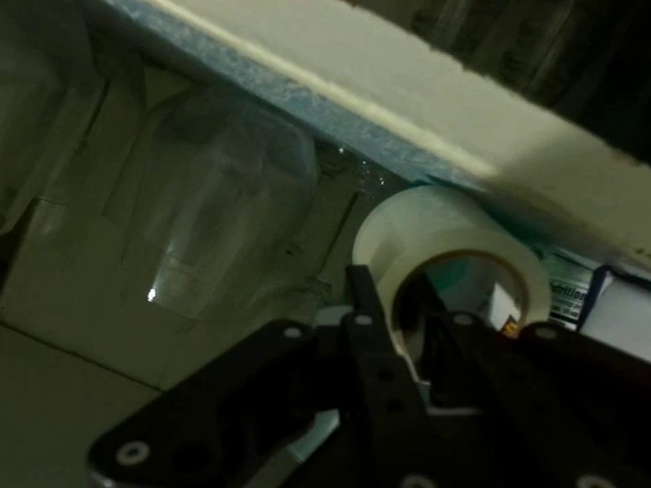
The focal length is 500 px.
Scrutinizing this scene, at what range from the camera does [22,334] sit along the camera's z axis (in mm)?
419

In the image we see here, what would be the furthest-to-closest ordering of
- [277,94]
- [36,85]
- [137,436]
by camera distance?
[36,85] → [277,94] → [137,436]

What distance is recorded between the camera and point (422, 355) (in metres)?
0.143

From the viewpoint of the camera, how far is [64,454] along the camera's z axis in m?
0.320

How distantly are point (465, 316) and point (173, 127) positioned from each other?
0.180 metres

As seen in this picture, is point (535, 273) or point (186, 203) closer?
point (535, 273)

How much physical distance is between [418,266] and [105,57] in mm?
294

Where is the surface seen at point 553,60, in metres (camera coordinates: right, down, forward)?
(0.174, -0.141, 0.397)

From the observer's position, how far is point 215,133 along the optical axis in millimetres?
240

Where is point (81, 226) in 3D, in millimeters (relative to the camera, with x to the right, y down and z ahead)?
(-203, -14, 400)

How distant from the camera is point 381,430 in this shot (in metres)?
0.081

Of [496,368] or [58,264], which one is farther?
[58,264]

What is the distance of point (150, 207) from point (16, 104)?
7.2cm

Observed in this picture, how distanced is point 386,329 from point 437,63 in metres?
0.066

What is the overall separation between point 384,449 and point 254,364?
0.128 feet

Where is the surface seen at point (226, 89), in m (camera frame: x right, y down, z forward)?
(-0.049, -0.076, 0.242)

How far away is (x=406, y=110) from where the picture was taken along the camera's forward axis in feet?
0.416

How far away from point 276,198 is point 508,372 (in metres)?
0.167

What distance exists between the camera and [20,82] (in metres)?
0.204

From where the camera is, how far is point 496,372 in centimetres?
10.1

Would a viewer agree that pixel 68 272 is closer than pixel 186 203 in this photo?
No

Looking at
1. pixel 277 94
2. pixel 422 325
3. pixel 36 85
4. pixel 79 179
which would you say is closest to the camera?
pixel 422 325

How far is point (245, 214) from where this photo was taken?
0.804 feet
